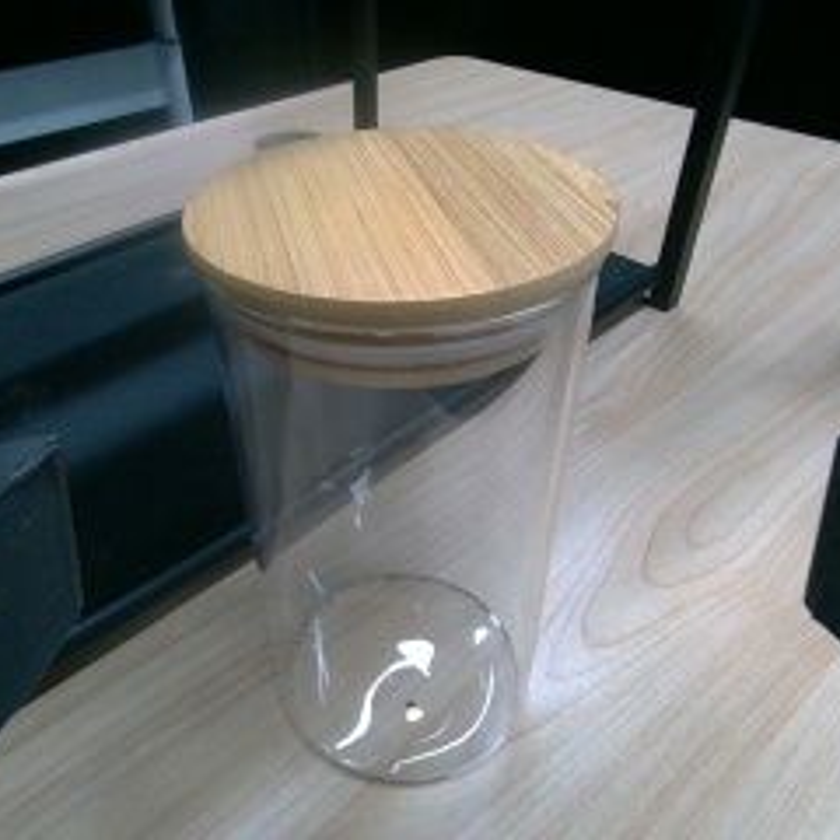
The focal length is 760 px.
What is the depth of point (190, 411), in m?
0.27
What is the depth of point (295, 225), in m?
0.11
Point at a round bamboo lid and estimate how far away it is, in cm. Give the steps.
Pixel: (397, 229)
Edge pixels: (183, 227), (614, 227)
Span in the image = 614 - 183 = 431 px
True span ≈ 6.3 cm
Depth = focal length * true span / span in the image = 760 * 6.3 / 431 = 11.1 cm
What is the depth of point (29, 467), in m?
0.08
